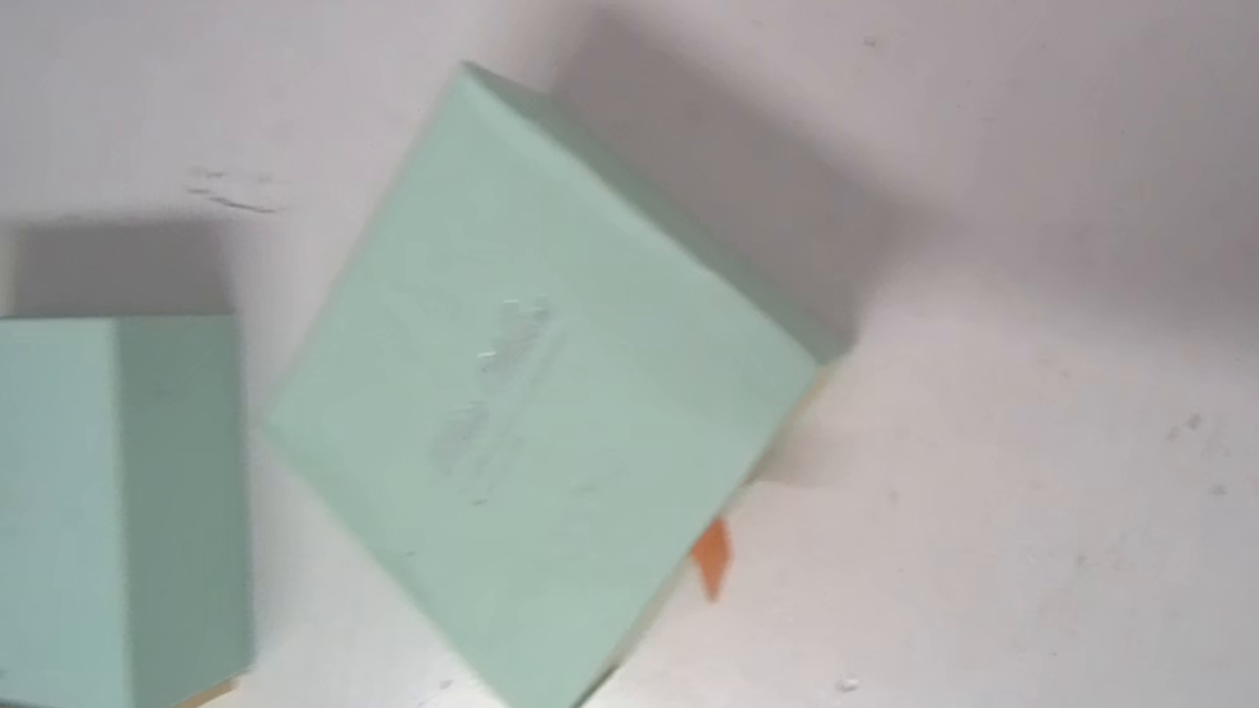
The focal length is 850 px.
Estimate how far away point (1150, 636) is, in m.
0.164
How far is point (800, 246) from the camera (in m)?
0.184
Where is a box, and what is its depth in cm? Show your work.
Pixel: (551, 380)
Opposite edges: (343, 271), (701, 531)
Size in the image = √((701 - 343)² + (531 - 271)²) = 442 px
Physical size ≈ 8.7 cm
Distance from the camera = focal length · physical size / size in the image = 850 · 8.7 / 442 = 16.7 cm
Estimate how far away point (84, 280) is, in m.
0.245
